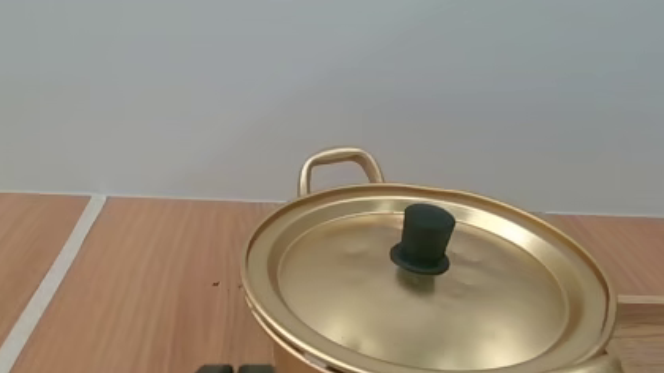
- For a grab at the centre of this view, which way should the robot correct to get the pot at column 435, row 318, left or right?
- right
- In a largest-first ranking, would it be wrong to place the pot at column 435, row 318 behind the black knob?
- yes
